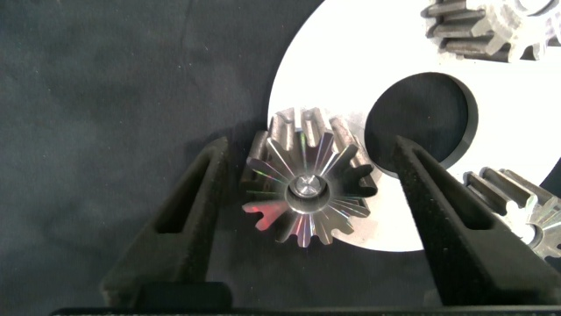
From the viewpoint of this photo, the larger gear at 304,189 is 11.2 cm away.
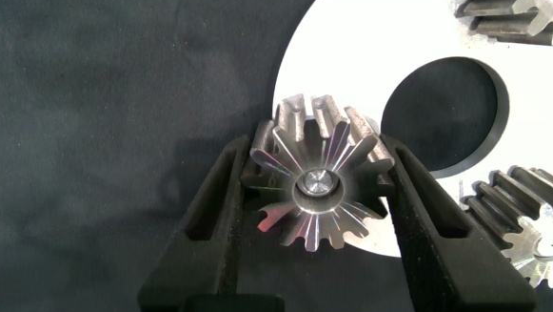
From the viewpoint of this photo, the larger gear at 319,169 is 9.7 cm away.
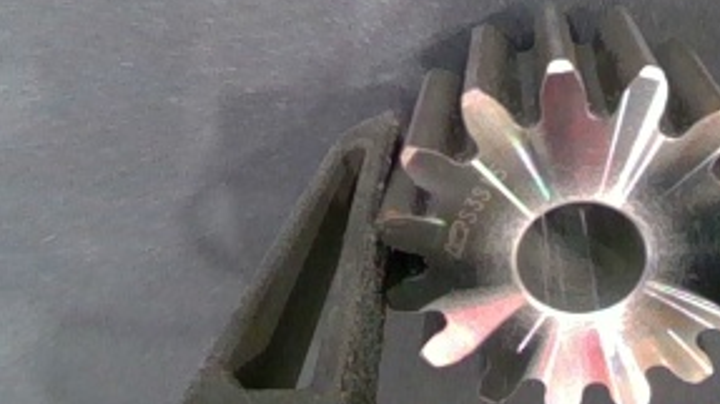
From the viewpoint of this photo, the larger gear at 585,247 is 10.3 cm away.
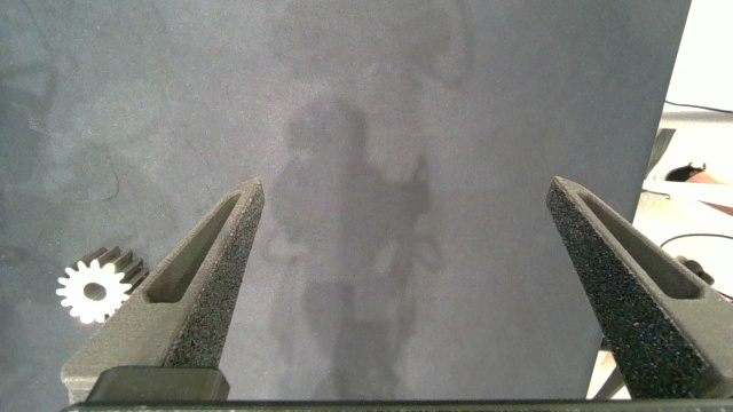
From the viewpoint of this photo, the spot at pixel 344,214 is 31.9 cm away.
